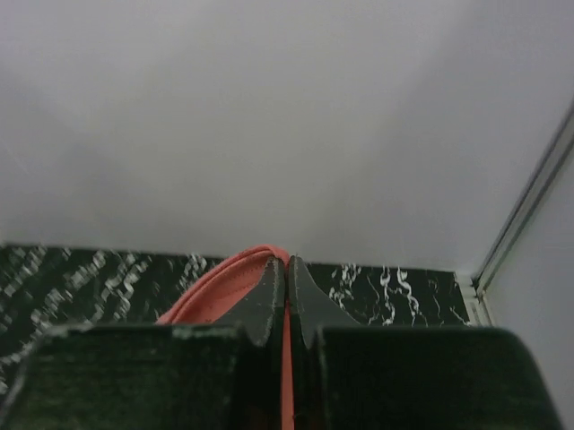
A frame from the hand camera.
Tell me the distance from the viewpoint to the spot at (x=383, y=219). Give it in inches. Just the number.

28.0

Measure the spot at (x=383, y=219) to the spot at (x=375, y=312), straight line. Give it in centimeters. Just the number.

19.2

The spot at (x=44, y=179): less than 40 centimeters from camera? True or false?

False

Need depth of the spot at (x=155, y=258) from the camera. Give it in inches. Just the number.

33.1

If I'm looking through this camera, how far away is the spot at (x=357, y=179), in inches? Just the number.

25.6

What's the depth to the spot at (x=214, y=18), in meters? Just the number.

0.483

